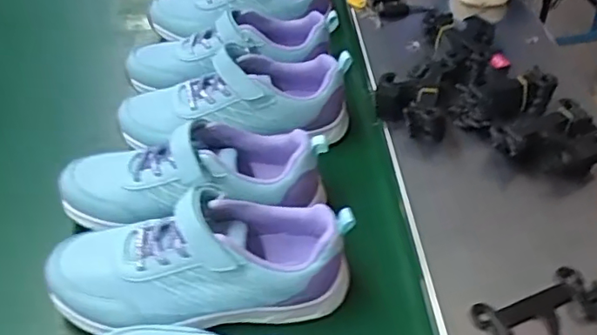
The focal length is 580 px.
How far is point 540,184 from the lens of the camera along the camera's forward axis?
1.890 ft

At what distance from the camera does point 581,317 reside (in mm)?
454

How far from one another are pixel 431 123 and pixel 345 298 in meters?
0.210

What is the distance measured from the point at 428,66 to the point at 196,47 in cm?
26.0

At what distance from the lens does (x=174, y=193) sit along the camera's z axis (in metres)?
0.497

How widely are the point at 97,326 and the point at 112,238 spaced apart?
69 mm

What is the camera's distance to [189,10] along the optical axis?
744mm

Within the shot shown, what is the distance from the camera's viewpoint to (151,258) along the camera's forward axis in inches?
17.30

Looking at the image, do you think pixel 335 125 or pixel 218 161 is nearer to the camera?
pixel 218 161

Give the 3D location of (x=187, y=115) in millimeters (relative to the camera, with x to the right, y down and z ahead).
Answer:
(-112, -53, 583)

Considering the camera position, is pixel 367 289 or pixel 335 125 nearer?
pixel 367 289

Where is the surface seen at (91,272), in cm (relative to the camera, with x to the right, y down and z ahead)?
(-16.0, 8.2, 44.6)

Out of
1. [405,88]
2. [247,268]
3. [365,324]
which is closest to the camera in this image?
[247,268]

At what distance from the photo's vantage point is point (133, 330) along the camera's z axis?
16.46 inches

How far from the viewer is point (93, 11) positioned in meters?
0.854

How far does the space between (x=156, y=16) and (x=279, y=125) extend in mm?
283

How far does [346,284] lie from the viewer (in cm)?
46.8

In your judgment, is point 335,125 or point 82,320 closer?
point 82,320

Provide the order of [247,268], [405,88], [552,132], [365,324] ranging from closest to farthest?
[247,268]
[365,324]
[552,132]
[405,88]

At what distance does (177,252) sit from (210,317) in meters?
0.058

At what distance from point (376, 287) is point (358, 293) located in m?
0.023

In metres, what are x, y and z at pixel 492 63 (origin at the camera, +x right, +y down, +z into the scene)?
(0.215, -0.115, 0.640)

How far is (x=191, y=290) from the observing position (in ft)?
1.447
